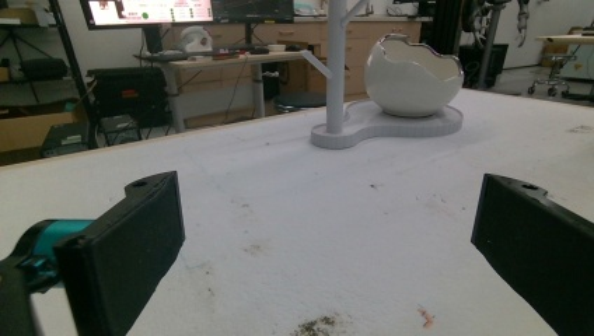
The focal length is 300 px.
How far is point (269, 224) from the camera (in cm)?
21.8
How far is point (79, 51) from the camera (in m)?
2.326
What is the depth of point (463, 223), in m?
0.216
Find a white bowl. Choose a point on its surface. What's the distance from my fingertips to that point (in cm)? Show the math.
Where the fingertips would meet: pixel (324, 185), depth ~ 11.2 cm
White bowl: pixel (413, 76), depth ~ 37.6 cm
Forward = object depth - fingertip depth = 37.6 - 11.2 = 26.4 cm
Right of the fingertips ~ 13.6 cm
Down from the fingertips ~ -11.9 cm
Straight-line distance = sqrt(forward**2 + right**2 + down**2) = sqrt(26.4**2 + 13.6**2 + (-11.9)**2) = 32.0 cm
